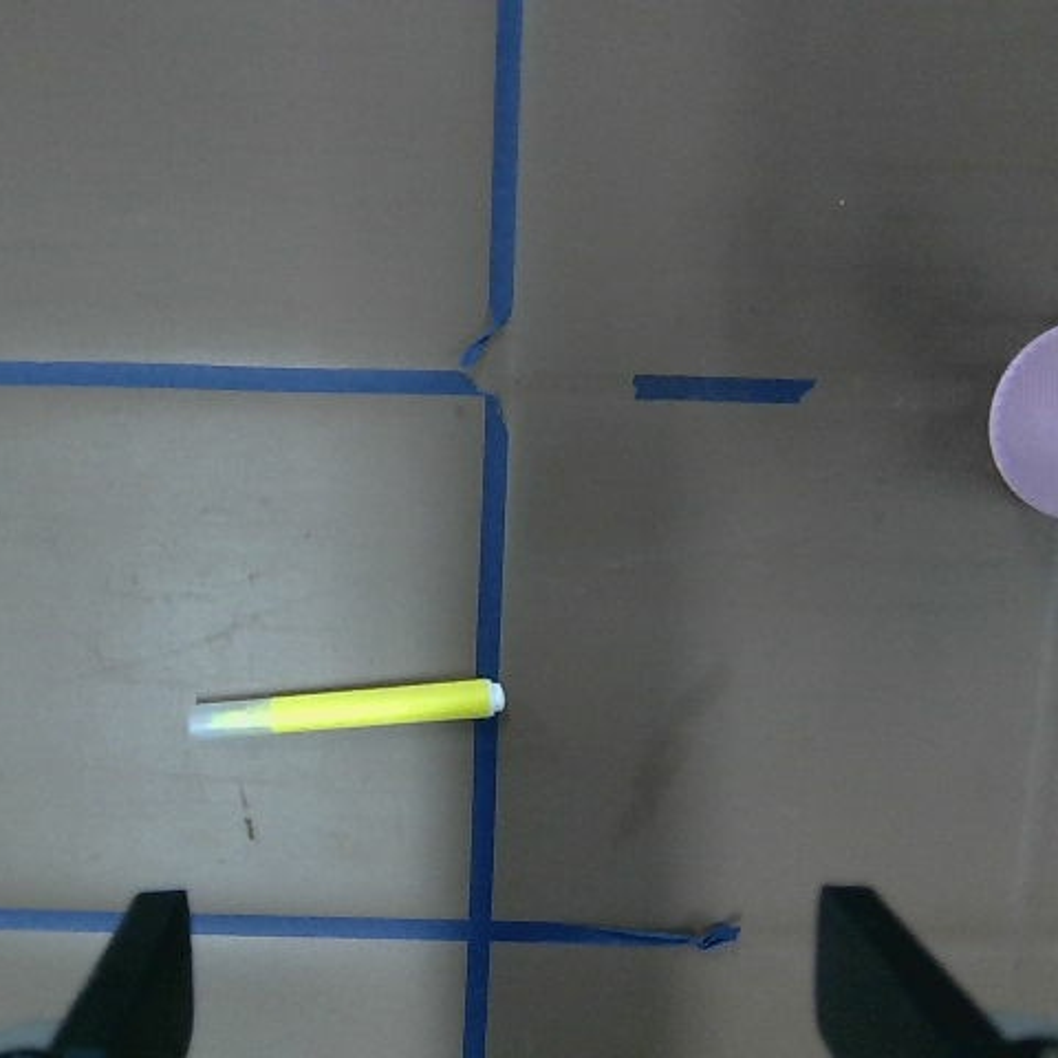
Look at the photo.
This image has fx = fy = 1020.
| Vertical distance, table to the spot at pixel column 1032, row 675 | 0.0 inches. |
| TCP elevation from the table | 10.7 inches. |
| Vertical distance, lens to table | 16.7 inches. |
